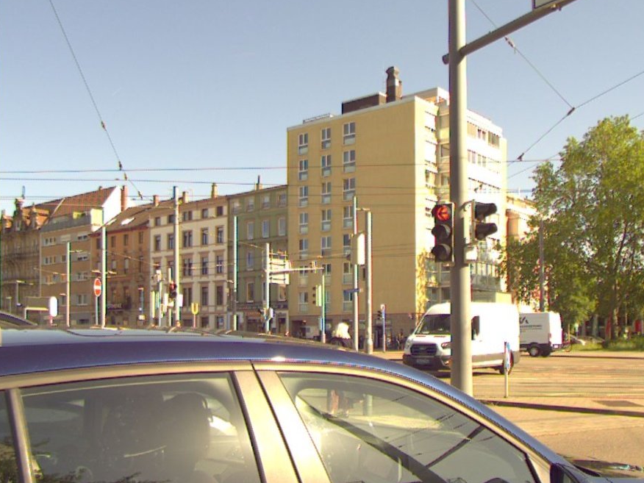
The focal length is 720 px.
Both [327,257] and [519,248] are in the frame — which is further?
[327,257]

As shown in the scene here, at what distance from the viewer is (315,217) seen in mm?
76231

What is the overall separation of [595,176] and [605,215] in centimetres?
587

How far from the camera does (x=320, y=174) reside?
76.3m

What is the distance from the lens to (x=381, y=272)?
232ft

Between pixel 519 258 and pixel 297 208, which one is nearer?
pixel 519 258

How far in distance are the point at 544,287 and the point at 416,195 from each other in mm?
14168

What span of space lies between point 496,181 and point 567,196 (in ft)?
34.4

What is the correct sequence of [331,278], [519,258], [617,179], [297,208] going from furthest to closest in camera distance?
[297,208] > [331,278] > [519,258] > [617,179]

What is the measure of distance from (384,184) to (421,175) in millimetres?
3552

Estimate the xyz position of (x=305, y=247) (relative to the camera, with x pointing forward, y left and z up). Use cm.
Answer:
(7666, 182, -67)

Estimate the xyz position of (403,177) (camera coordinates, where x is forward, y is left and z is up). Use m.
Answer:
(70.23, -7.51, 5.67)

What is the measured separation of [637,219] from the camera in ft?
211

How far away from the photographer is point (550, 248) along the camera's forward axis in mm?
66885

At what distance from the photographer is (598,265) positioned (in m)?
66.1

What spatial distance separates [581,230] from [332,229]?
76.3 feet

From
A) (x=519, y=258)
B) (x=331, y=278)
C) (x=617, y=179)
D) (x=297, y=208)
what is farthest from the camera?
(x=297, y=208)

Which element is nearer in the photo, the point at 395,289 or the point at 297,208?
the point at 395,289

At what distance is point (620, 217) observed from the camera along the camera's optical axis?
221 feet

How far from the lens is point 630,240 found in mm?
68783

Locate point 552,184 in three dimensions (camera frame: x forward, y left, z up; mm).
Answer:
(73270, -22160, 5120)

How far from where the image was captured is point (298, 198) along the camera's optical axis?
78.2 m

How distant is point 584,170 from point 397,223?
55.4 ft
